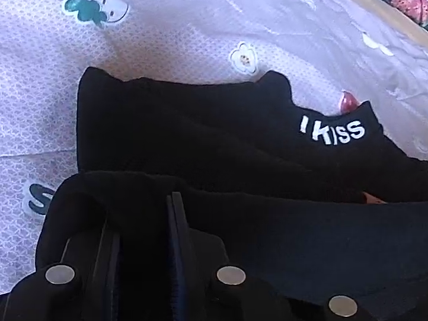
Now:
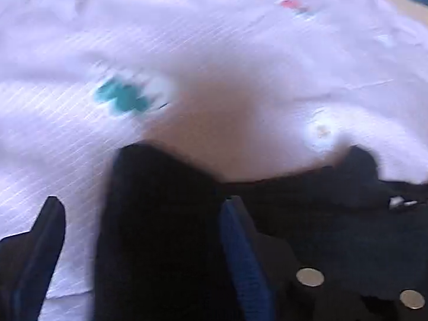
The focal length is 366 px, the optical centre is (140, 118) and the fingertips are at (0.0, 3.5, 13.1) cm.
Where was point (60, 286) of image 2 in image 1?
[34, 146]
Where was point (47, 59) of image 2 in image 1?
out of view
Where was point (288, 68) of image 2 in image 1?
[221, 9]
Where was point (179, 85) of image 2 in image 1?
[130, 7]
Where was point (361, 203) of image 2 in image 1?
[274, 118]
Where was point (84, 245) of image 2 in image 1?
[55, 117]
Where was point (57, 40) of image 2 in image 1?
out of view
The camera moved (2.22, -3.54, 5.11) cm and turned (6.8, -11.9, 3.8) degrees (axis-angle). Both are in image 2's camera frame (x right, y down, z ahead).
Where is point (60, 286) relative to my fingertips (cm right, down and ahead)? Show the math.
In image 1: (34, 146)
Lens distortion: too large to triangulate
Depth ~ 15.3 cm
Right of the camera ~ -3.7 cm
Down from the camera ~ 7.8 cm
Offset = (right, down, depth) - fingertips = (-3.7, 7.8, 15.3) - (0.0, 3.5, 13.1) = (-3.7, 4.3, 2.2) cm
Would the fingertips close on that exact spot? no
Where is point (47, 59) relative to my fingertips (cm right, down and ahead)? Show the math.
In image 1: out of view, so can't triangulate
Depth ~ 25.6 cm
Right of the camera ~ -6.7 cm
Down from the camera ~ -4.2 cm
Offset = (right, down, depth) - fingertips = (-6.7, -4.2, 25.6) - (0.0, 3.5, 13.1) = (-6.7, -7.7, 12.5) cm
Would the fingertips close on that exact spot? no
